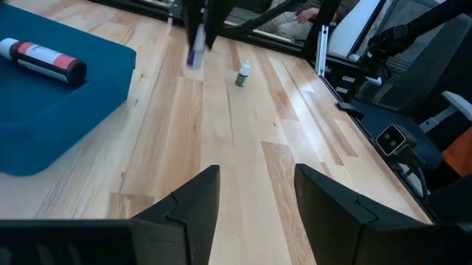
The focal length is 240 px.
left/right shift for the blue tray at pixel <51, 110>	Left: 16.2 cm.
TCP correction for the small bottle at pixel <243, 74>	Left: 0.0 cm, then up: 0.7 cm.
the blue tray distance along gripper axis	9.1 cm.
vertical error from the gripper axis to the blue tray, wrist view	Up: 0.8 cm.
